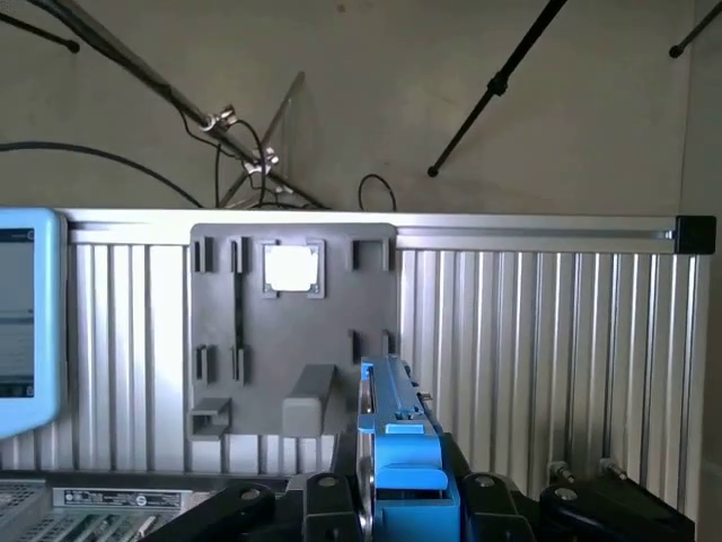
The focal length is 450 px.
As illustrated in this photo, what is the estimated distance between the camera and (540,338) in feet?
1.488

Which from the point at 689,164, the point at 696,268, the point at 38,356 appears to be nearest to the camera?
the point at 38,356

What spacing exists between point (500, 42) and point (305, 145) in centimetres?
63.6

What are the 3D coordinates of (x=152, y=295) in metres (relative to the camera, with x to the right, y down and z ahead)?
(-0.215, 0.020, 0.457)

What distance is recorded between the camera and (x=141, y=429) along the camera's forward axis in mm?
459

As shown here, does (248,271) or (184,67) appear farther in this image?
(184,67)

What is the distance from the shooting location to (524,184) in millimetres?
1275

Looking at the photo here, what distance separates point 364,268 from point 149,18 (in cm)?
126.0

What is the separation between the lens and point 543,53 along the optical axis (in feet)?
4.156

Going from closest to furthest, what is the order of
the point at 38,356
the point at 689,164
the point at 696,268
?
1. the point at 38,356
2. the point at 696,268
3. the point at 689,164

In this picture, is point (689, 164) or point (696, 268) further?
point (689, 164)

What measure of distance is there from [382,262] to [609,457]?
0.313m

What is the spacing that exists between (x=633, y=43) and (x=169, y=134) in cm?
136.7

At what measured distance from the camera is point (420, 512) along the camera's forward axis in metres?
0.093

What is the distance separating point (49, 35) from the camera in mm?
1206

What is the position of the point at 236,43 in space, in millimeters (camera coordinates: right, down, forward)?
(-356, -669, 1266)

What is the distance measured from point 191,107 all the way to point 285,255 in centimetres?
26.5

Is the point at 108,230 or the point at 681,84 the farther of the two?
the point at 681,84

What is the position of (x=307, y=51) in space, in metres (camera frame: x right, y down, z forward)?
(-0.151, -0.645, 1.265)

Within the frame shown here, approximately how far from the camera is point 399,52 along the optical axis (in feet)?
4.157

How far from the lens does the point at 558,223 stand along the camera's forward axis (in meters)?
0.449

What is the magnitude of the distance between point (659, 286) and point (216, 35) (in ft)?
4.249

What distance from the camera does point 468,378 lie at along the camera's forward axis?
45.6 centimetres
